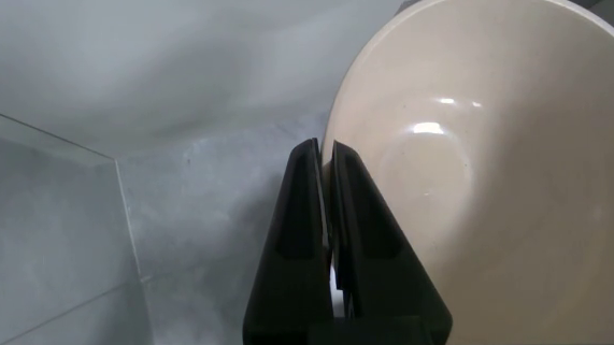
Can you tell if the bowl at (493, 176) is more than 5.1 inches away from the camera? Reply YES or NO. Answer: YES.
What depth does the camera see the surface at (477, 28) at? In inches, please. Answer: 5 inches.
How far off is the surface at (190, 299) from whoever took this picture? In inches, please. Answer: 26 inches.
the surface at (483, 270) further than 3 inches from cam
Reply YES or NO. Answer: YES.
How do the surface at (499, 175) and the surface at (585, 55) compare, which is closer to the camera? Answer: The surface at (585, 55).
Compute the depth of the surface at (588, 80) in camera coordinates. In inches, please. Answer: 5 inches.
